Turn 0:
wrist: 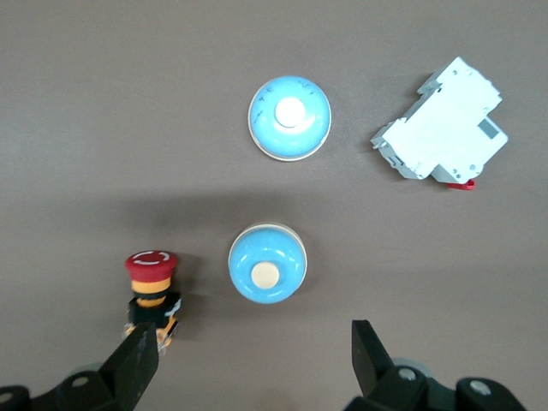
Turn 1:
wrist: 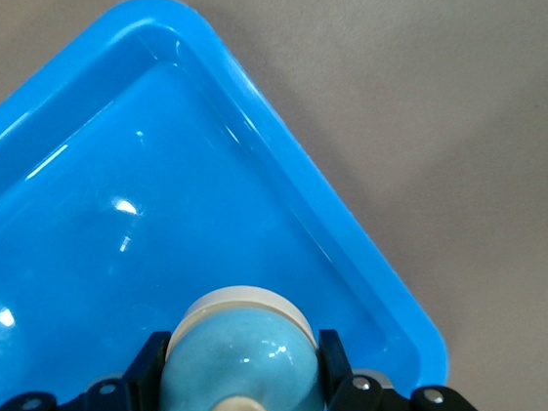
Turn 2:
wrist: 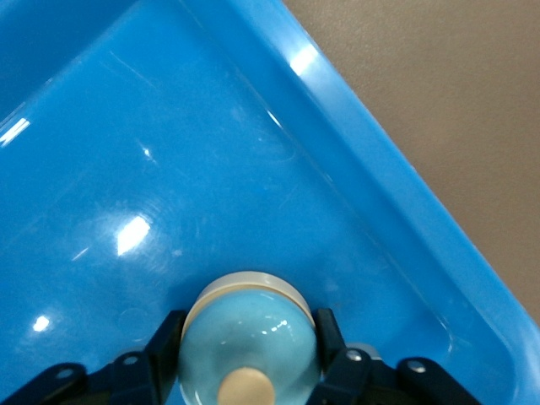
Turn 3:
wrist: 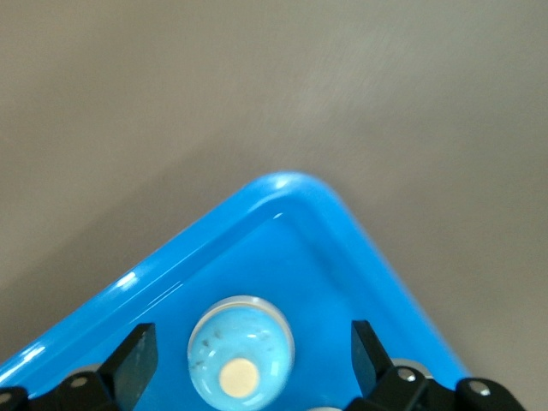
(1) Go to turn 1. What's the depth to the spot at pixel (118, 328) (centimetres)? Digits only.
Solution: 23.3
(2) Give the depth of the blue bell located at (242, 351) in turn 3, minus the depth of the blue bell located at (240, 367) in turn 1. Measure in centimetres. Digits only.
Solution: 6.6
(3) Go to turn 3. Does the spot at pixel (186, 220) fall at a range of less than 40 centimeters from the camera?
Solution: Yes.
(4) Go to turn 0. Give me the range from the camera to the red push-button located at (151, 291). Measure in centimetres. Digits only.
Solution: 25.2
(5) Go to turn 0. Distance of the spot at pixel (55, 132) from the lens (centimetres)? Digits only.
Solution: 26.9
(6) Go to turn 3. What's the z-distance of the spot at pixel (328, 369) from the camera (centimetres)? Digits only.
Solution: 22.0
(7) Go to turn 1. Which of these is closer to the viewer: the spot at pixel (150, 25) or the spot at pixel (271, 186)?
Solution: spot at pixel (150, 25)
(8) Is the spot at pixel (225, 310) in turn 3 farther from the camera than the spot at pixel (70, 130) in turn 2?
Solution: Yes.
